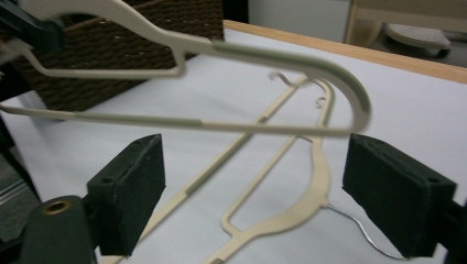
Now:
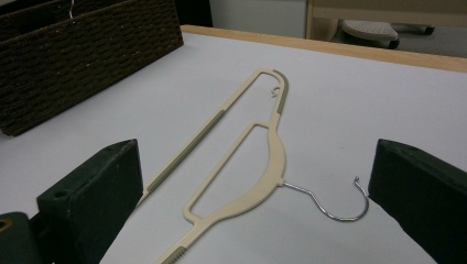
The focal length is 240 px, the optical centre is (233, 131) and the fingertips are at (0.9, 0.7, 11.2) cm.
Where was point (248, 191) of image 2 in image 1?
[289, 209]
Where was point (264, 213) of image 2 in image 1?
[306, 235]
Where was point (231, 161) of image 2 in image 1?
[272, 173]
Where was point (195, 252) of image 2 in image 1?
out of view
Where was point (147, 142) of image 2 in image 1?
[185, 141]
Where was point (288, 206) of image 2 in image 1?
[330, 230]
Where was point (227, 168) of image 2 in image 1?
[267, 181]
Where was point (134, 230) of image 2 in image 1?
[172, 232]
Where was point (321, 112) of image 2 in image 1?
[369, 130]
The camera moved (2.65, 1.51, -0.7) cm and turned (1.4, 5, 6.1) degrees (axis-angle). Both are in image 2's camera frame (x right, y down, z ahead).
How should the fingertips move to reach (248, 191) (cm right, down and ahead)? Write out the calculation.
In image 1: (289, 209)
Lens distortion: small
Without the rotation = (289, 209) rotated by (-1.4, -5, -6.1) degrees = (276, 209)
Disparity in x = 276 - 248 = 28 px
Pixels from centre = 276 - 233 = 43 px
Depth = (focal length * move right - pixels from centre * move ahead) / disparity = (240 * 2.65 - 43 * (-0.7)) / 28 = (636 - (-30.1)) / 28 = 666.1 / 28 = 23.8 cm
Right of the camera = (x - centre x) * depth / focal length = (248 - 233) * 23.8 / 240 = 1.5 cm
Down from the camera = (y - centre y) * depth / focal length = (191 - 131) * 23.8 / 240 = 6.0 cm
Offset = (right, down, depth) - fingertips = (1.5, 6.0, 23.8) - (0.9, 0.7, 11.2) = (0.6, 5.3, 12.6) cm
Is that point where the fingertips would close? no
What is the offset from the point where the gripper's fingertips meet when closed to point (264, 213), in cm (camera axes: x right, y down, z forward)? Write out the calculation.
In image 1: (306, 235)
Lens distortion: small
Without the rotation = (306, 235) rotated by (-1.4, -5, -6.1) degrees = (295, 232)
Disparity in x = 295 - 264 = 31 px
Pixels from centre = 295 - 233 = 62 px
Depth = (focal length * move right - pixels from centre * move ahead) / disparity = (240 * 2.65 - 62 * (-0.7)) / 31 = (636 - (-43.4)) / 31 = 679.4 / 31 = 21.9 cm
Right of the camera = (x - centre x) * depth / focal length = (264 - 233) * 21.9 / 240 = 2.8 cm
Down from the camera = (y - centre y) * depth / focal length = (213 - 131) * 21.9 / 240 = 7.5 cm
Offset = (right, down, depth) - fingertips = (2.8, 7.5, 21.9) - (0.9, 0.7, 11.2) = (1.9, 6.8, 10.7) cm
Is that point where the fingertips would close? no
